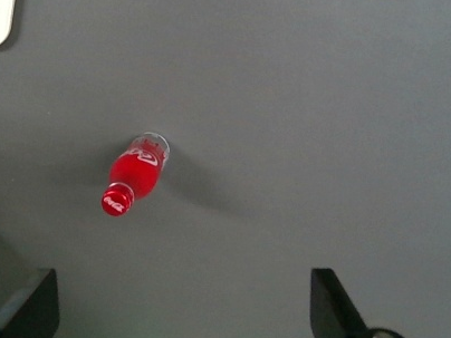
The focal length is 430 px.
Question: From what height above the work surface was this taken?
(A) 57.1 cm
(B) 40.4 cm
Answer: (A) 57.1 cm

